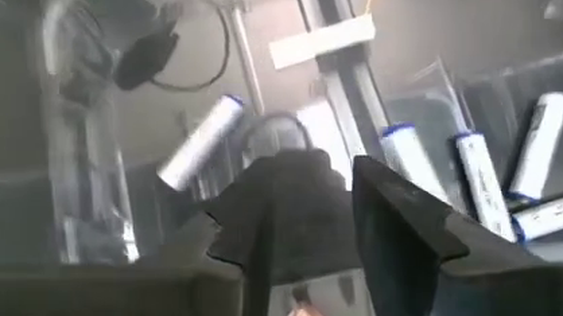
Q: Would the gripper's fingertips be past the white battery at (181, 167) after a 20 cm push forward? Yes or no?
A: yes
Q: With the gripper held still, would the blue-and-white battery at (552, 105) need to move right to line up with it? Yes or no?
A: no
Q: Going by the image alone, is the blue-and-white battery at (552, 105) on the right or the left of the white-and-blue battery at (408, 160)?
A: right
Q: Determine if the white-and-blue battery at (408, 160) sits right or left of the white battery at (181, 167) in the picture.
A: right
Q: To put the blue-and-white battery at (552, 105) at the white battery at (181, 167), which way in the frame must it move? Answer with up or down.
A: down
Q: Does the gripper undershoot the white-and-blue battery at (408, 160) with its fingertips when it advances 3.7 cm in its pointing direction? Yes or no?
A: yes
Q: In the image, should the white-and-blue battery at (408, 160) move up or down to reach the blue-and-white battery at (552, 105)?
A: up
